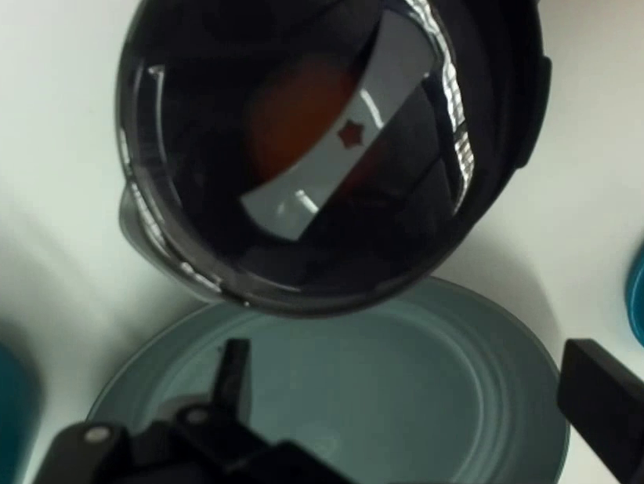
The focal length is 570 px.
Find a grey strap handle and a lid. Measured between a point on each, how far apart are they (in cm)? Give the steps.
Grey strap handle: pixel (284, 202), depth ≈ 16.6 cm
Lid: pixel (326, 134), depth ≈ 16.1 cm
Difference in the image plane ≈ 2.2 cm
Depth difference = 16.6 - 16.1 = 0.5 cm
Distance = √(difference in the image plane² + depth difference²) = √(2.2² + 0.5²) = 2.3 cm
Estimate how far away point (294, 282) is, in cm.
17.6
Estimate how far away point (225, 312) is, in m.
0.278
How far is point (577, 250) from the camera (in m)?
0.295
